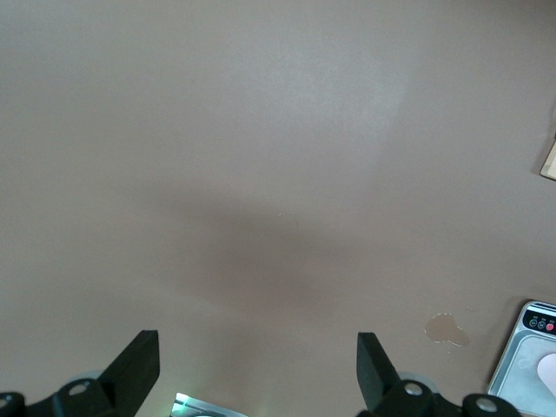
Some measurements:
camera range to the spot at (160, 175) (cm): 55.9
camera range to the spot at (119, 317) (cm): 61.9
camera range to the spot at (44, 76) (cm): 53.2
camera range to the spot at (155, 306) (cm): 61.1
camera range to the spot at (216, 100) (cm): 52.8
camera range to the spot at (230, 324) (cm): 61.2
